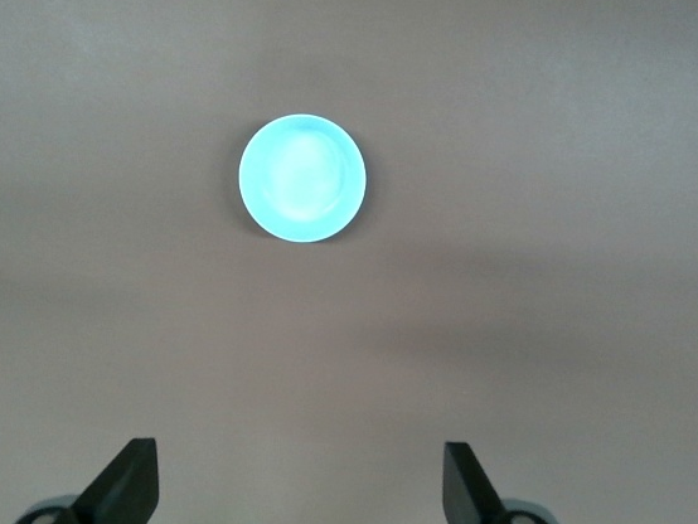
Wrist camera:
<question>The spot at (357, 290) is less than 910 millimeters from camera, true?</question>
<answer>yes</answer>
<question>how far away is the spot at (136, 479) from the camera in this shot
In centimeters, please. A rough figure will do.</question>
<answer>13 centimeters or so.</answer>
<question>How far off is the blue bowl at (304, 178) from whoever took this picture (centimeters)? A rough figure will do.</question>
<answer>Looks like 50 centimeters.</answer>
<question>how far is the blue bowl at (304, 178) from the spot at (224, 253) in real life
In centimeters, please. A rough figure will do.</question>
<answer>My estimate is 12 centimeters.</answer>
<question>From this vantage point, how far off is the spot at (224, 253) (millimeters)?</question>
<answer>I'd say 519 millimeters.</answer>
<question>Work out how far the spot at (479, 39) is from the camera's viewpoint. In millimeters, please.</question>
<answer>That's 482 millimeters.</answer>
